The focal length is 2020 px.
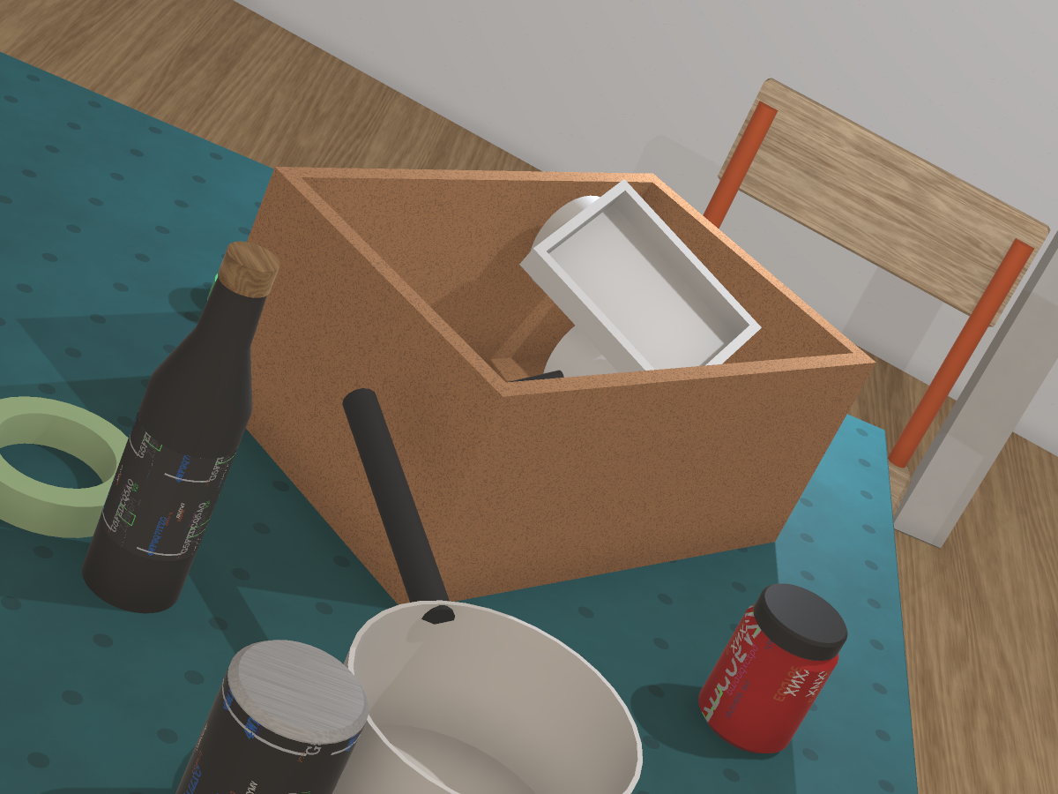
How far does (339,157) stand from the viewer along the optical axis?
405.1 centimetres

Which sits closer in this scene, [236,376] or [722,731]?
[236,376]

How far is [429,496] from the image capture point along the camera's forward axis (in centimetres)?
126.1

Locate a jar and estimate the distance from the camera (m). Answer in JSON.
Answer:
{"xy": [772, 669], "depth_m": 1.269}

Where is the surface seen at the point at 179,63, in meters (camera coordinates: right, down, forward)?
(-0.716, -0.683, 4.129)

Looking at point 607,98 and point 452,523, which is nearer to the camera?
point 452,523

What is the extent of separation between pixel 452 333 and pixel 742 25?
119.05 inches

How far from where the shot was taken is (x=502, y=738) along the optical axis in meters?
1.186

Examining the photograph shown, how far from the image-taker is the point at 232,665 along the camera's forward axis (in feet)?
3.288

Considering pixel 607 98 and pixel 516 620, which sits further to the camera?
pixel 607 98

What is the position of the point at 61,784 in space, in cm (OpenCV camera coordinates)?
(-24.2, 20.0, 104.2)

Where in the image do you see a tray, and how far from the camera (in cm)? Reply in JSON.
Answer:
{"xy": [637, 288], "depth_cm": 147.0}

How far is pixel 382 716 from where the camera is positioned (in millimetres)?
1173

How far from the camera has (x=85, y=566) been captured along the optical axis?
3.891 feet

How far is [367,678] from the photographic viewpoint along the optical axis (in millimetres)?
1139

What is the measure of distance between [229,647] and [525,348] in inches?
20.24

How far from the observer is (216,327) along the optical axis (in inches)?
43.45

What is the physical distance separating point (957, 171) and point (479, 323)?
2.706 meters

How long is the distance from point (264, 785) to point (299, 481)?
38.7 cm
